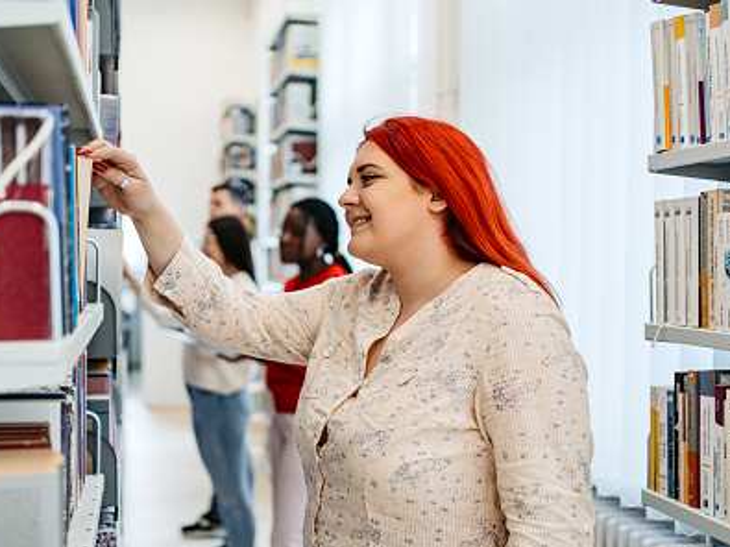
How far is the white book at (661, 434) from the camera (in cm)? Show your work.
Endpoints: (662, 386), (659, 493)
Actual size ≈ 20.9 cm
Size in the image = √((662 - 659)² + (493 - 386)²) = 107 px
Focal length ≈ 870 px
Depth = focal length × actual size / size in the image = 870 × 20.9 / 107 = 169.9 cm
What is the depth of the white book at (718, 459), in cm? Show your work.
Endpoints: (717, 385), (718, 517)
Actual size ≈ 23.3 cm
Size in the image = √((718 - 717)² + (517 - 385)²) = 132 px
Depth = focal length × actual size / size in the image = 870 × 23.3 / 132 = 153.6 cm
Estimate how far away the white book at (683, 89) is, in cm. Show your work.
Endpoints: (680, 16), (684, 147)
Actual size ≈ 23.9 cm
Size in the image = √((684 - 680)² + (147 - 16)²) = 131 px
Depth = focal length × actual size / size in the image = 870 × 23.9 / 131 = 158.7 cm
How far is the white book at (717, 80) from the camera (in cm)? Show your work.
Endpoints: (715, 5), (718, 141)
Actual size ≈ 23.4 cm
Size in the image = √((718 - 715)² + (141 - 5)²) = 136 px
Depth = focal length × actual size / size in the image = 870 × 23.4 / 136 = 149.7 cm
